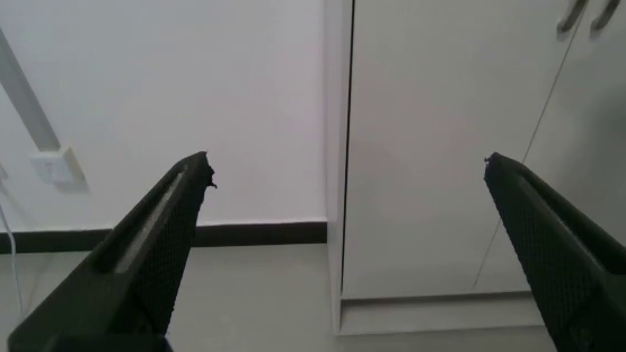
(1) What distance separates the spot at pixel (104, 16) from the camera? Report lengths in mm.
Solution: 536 mm
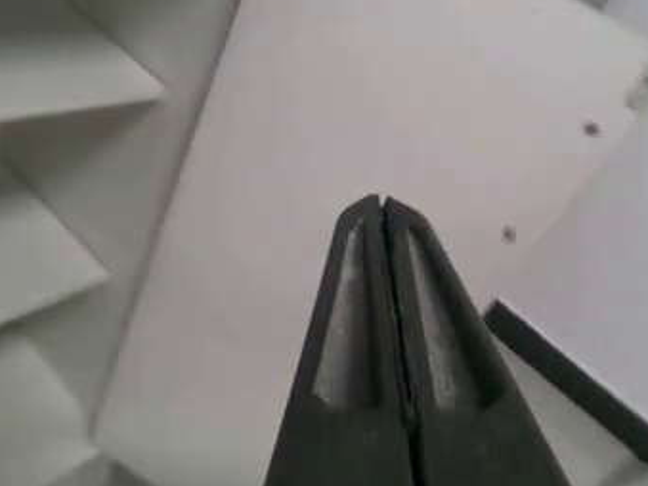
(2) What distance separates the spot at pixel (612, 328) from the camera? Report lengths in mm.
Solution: 1353 mm
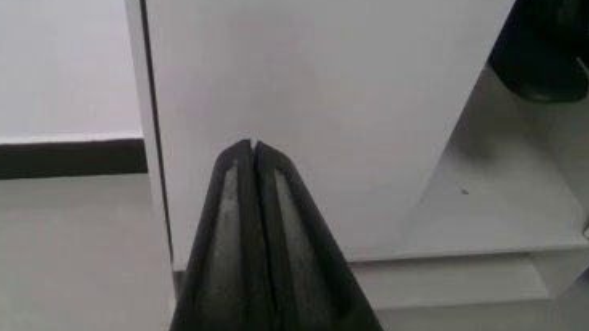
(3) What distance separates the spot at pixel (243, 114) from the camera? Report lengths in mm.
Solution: 337 mm
